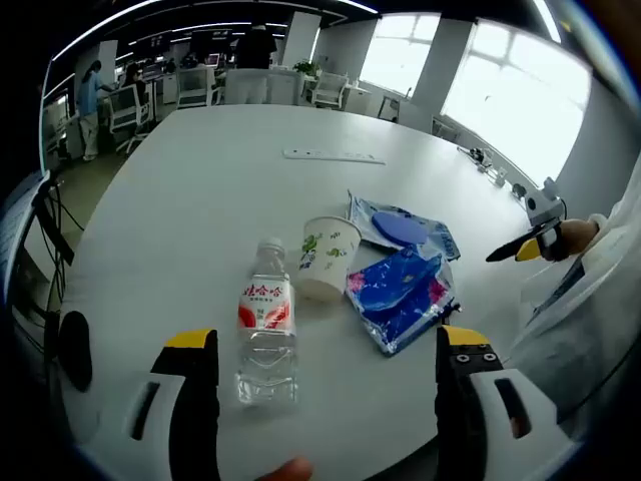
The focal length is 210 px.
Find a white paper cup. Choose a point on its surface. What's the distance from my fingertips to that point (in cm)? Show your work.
Where the fingertips would meet: at (322, 320), depth ~ 12.4 cm
White paper cup: at (327, 259), depth ~ 21.2 cm
Ahead = object depth - fingertip depth = 21.2 - 12.4 = 8.8 cm
Right of the fingertips ~ 0.3 cm
Down from the fingertips ~ -3.0 cm
Total distance = sqrt(ahead**2 + right**2 + down**2) = sqrt(8.8**2 + 0.3**2 + (-3.0)**2) = 9.3 cm
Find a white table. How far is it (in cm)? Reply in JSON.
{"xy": [200, 200], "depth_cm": 30.8}
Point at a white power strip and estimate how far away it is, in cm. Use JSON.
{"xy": [333, 155], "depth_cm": 52.6}
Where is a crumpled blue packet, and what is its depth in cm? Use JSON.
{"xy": [401, 291], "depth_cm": 22.9}
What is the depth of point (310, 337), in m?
0.21
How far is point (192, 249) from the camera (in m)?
0.24
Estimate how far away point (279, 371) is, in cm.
14.6
